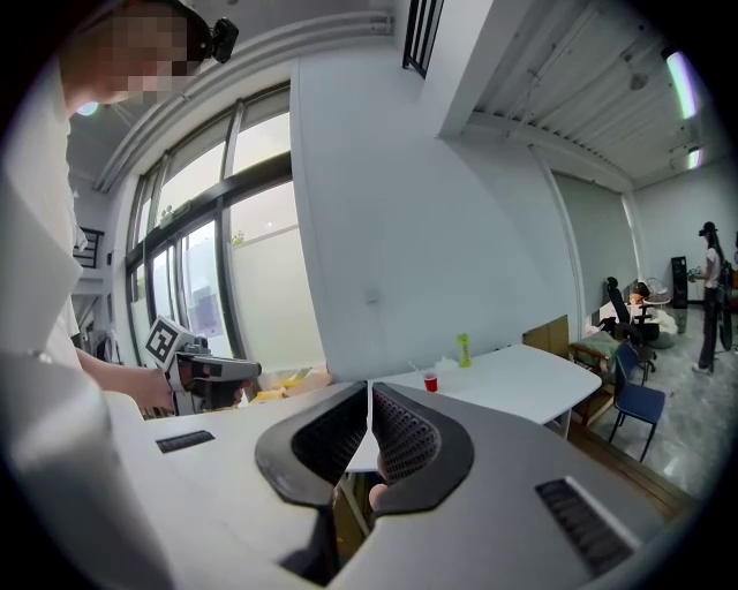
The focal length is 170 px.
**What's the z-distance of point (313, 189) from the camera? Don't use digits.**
One hundred three centimetres.

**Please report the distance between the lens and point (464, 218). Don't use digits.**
One hundred six centimetres.

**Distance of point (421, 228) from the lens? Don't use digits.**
One hundred five centimetres.

